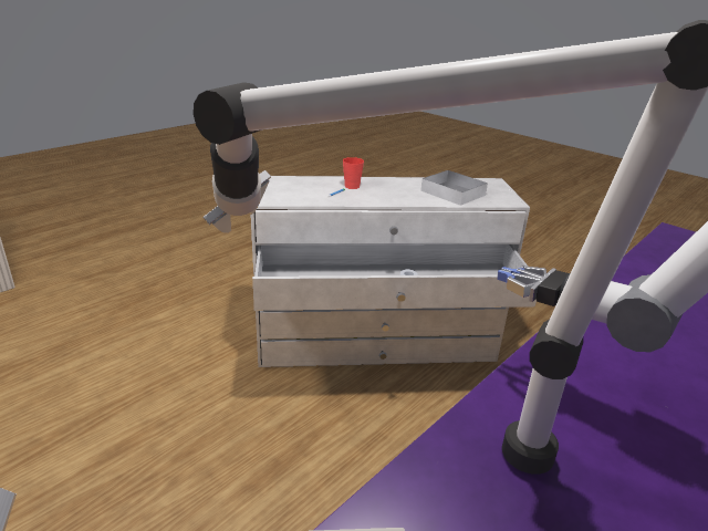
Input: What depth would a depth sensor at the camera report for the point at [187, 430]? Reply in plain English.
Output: Looking through the camera, the point at [187, 430] is about 66.0 inches away.
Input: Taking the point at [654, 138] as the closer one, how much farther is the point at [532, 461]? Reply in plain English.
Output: Relative to the camera, the point at [532, 461] is deeper than the point at [654, 138] by 7.9 inches.
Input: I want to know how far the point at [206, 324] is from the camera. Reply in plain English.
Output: From the lens, the point at [206, 324] is about 85.5 inches away.
